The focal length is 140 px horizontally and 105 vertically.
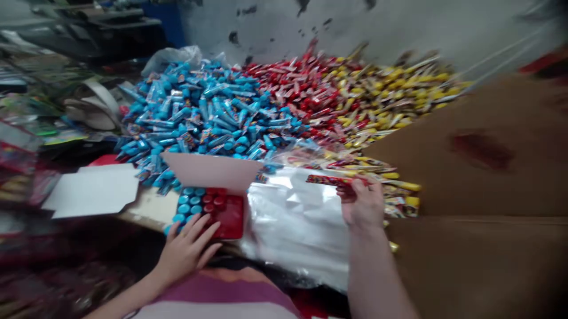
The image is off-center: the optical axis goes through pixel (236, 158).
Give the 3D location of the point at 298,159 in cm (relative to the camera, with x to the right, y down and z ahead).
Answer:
(25.8, 0.3, 57.7)

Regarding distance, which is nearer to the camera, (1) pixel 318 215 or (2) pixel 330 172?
(1) pixel 318 215

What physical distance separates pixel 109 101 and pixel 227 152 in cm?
42.1

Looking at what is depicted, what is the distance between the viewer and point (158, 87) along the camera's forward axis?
1.572 feet

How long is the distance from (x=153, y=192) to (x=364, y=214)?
21.24 inches

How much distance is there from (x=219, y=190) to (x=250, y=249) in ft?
0.728

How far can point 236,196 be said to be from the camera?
1.461 ft

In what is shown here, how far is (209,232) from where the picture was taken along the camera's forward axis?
0.929ft

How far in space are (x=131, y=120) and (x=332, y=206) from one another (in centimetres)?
73.4

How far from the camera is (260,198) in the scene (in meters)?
0.445

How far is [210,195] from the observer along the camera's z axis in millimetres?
363

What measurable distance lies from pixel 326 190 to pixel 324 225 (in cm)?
13.2

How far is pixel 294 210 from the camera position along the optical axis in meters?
0.413

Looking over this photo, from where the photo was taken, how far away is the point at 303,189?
44.6 cm

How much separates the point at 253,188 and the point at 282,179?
112mm

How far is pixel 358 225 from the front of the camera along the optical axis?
0.256m

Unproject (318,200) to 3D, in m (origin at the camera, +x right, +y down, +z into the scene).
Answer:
(0.250, 0.169, 0.424)

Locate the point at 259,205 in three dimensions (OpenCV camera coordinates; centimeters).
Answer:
(7.1, 18.8, 43.0)

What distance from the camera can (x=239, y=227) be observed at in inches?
15.22

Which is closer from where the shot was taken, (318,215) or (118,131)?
(318,215)
